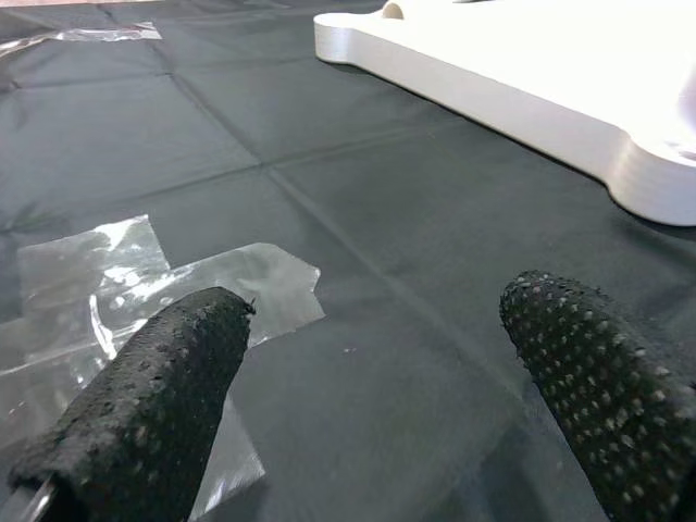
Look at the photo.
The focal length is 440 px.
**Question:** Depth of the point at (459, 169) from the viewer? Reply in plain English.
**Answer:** Measured from the camera, the point at (459, 169) is 275 millimetres away.

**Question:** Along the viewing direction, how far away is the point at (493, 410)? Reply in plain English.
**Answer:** The point at (493, 410) sits 147 millimetres from the camera.

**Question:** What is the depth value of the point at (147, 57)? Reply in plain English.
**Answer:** The camera's distance to the point at (147, 57) comes out to 412 millimetres.

